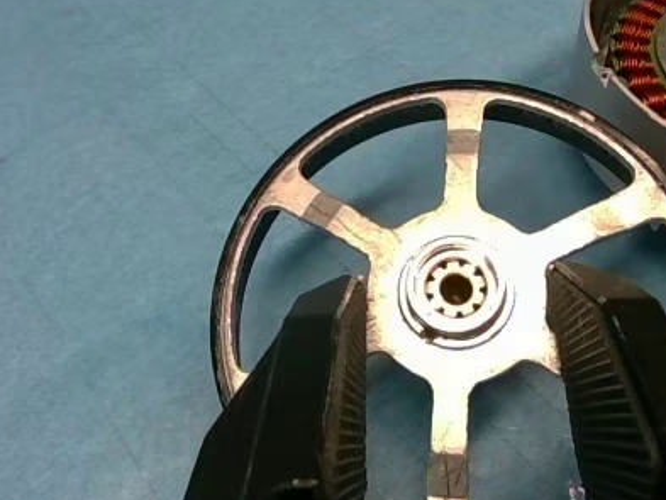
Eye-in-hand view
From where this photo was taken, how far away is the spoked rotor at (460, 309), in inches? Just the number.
4.1
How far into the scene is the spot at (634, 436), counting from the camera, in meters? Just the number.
0.064
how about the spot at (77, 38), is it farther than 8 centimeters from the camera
Yes.
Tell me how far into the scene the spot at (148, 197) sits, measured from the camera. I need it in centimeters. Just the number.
15.8
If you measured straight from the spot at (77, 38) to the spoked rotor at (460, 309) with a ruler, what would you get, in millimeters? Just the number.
149
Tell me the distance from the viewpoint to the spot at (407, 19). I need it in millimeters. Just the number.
187
